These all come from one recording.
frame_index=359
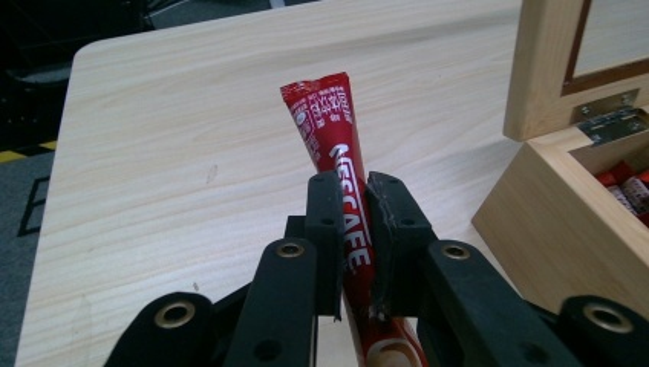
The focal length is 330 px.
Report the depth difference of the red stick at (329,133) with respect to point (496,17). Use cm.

-24.6cm.

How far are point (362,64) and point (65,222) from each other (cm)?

26.4cm.

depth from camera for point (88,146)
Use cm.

25.6cm.

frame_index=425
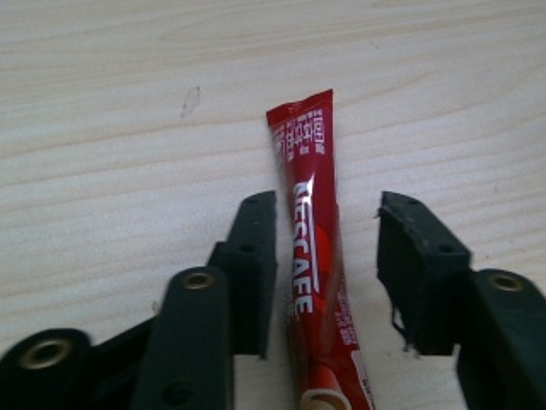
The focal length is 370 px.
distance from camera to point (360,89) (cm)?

15.2cm.

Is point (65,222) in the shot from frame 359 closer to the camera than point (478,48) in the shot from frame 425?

No.

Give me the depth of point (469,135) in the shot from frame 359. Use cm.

25.4cm.

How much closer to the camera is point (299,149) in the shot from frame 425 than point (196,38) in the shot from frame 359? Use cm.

23.7cm.

